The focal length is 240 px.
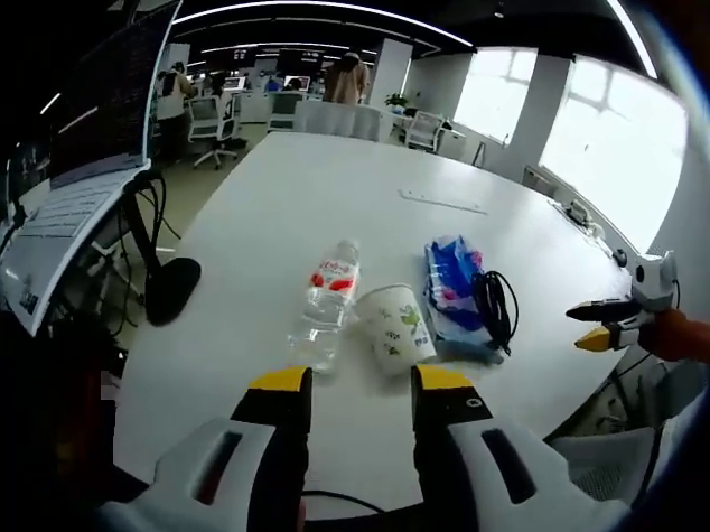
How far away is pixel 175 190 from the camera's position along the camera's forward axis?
5.964 feet

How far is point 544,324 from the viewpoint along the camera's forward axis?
318 millimetres

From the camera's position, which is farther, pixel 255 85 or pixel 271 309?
pixel 255 85

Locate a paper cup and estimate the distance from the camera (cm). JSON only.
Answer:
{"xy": [395, 325], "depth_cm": 20.9}

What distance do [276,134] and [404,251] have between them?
0.83 meters

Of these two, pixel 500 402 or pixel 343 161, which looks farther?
pixel 343 161

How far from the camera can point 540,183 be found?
181.8 centimetres

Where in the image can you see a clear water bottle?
(328, 302)

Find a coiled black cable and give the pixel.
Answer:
(493, 305)

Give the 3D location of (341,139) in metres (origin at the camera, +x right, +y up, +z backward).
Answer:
(-0.064, 0.549, -0.925)

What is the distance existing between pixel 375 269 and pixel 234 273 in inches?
7.88

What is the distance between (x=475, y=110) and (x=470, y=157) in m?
0.93

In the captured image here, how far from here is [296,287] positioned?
11.59 inches

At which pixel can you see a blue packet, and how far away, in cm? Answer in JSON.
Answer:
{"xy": [451, 291], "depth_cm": 30.7}

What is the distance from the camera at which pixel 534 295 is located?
37.4 centimetres

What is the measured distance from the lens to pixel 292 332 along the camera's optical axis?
9.71 inches

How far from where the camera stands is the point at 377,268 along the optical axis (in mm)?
348

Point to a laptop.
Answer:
(75, 166)

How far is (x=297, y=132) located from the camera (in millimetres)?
928

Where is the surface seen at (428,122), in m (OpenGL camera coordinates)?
(1.024, 2.031, -2.795)

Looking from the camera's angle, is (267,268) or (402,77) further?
(402,77)

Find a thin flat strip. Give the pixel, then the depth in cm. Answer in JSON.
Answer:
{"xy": [444, 202], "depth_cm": 59.5}

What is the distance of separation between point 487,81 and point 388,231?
430.6 centimetres
